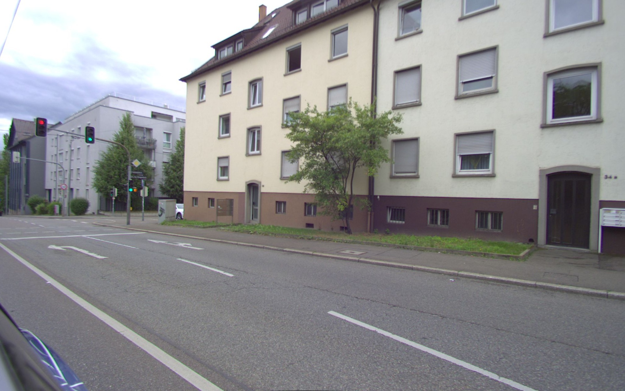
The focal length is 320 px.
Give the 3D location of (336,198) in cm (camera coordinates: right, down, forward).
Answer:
(141, 19, 1605)

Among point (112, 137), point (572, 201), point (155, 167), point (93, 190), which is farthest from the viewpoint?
point (155, 167)

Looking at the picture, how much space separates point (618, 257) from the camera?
8.67m

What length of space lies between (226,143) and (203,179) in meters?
3.71

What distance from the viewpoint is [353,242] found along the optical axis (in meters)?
11.7

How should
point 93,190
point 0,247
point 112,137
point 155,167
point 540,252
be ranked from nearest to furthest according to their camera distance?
point 540,252, point 0,247, point 93,190, point 112,137, point 155,167

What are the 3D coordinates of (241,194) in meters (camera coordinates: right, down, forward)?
(-4.29, -0.01, 21.11)

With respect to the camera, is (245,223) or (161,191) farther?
(161,191)

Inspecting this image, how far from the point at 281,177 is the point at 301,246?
778 centimetres

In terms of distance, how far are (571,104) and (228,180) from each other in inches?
739

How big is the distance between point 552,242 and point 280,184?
12.7 metres

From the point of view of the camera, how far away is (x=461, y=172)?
12282mm

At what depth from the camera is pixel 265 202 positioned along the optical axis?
64.1 ft

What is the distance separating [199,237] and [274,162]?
6311 millimetres

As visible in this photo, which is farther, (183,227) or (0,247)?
(183,227)

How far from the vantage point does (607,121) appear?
9.56 meters

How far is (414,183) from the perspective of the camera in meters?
13.4

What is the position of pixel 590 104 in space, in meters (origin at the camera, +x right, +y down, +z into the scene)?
(10.30, -3.18, 11.82)

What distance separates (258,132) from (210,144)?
15.5 ft

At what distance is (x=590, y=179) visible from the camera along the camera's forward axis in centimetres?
994

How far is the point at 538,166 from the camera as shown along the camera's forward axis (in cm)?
1062

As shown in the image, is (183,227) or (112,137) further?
(112,137)

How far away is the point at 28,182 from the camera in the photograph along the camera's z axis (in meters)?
56.6
